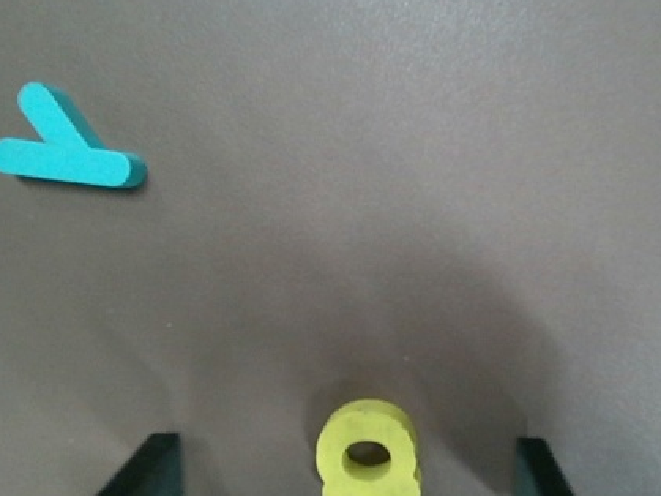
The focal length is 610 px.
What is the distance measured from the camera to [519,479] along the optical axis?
0.450 ft

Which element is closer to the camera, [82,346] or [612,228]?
[612,228]

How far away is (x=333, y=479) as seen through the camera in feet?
0.493

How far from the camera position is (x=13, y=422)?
0.561 feet

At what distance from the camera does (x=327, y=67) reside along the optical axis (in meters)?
0.145

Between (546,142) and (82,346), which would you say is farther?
(82,346)

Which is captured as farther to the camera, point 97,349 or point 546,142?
point 97,349

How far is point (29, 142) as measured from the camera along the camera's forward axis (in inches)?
6.00

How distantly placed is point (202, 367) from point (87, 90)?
2.94 inches

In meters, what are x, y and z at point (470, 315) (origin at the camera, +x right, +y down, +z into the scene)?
(0.034, 0.016, 0.147)

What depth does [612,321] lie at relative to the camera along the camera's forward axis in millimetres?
141

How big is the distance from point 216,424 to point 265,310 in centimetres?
3.3

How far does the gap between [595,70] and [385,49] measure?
0.161 ft

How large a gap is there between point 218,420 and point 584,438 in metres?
0.092

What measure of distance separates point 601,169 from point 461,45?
0.145ft

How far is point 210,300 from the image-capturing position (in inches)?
6.20

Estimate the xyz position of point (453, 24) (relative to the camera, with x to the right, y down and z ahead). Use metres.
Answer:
(0.029, -0.052, 0.139)

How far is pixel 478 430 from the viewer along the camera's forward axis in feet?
0.492

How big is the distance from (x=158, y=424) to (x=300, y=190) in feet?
0.235

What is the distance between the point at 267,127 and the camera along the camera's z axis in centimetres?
15.0

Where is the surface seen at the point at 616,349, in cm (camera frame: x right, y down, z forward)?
(6.9, 2.5, 14.2)
